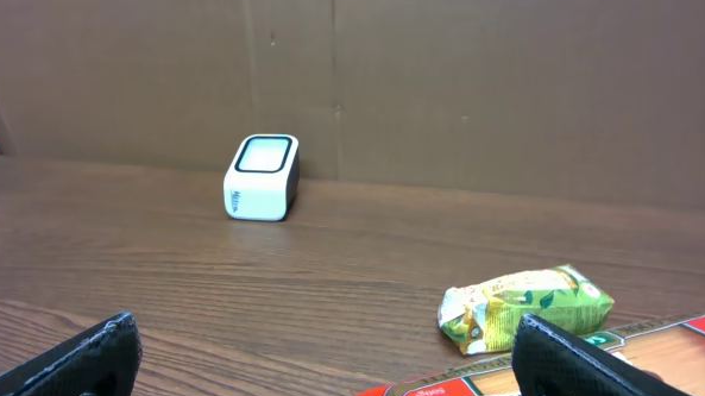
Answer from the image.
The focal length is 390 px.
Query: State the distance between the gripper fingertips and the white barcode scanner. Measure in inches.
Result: 17.2
